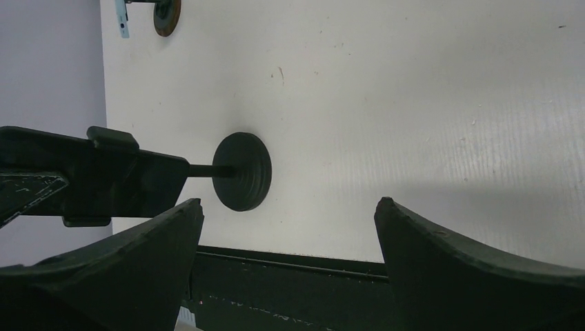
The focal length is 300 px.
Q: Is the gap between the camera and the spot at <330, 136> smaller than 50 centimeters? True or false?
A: True.
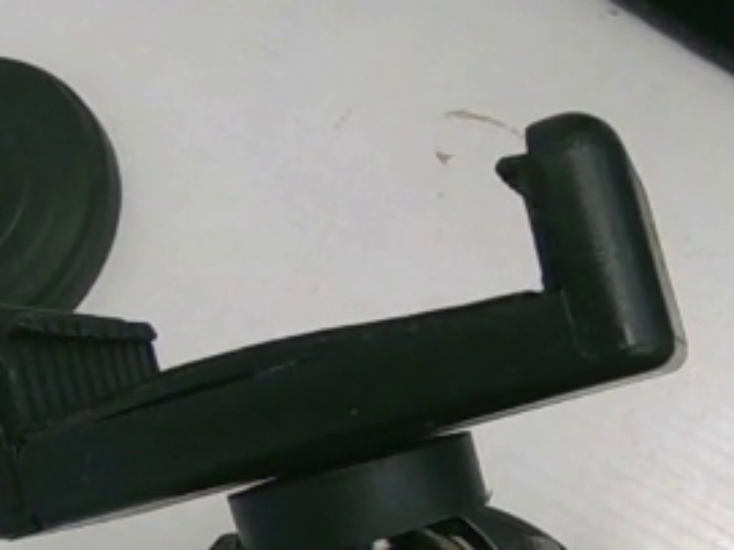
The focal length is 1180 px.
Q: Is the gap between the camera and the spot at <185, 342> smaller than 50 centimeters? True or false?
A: True.
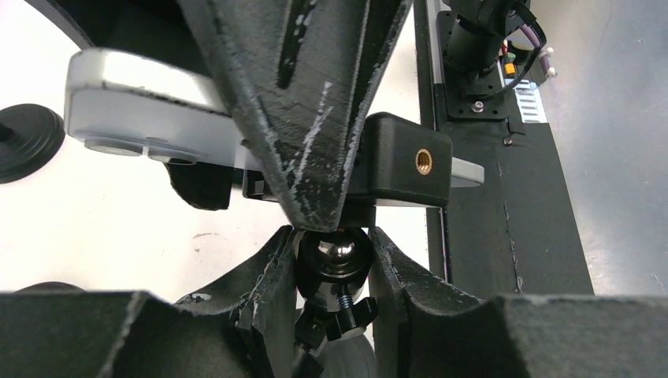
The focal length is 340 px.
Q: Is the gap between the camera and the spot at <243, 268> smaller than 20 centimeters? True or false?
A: True.
